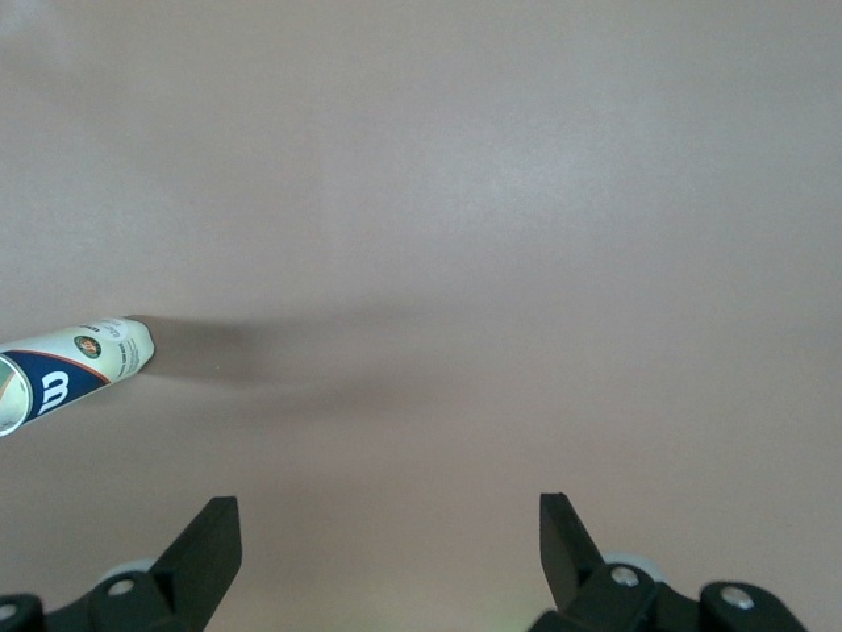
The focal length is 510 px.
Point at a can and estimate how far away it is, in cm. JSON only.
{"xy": [48, 371], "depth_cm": 45.1}
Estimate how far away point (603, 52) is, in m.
0.564
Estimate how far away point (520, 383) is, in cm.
62.9
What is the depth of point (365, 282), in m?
0.612
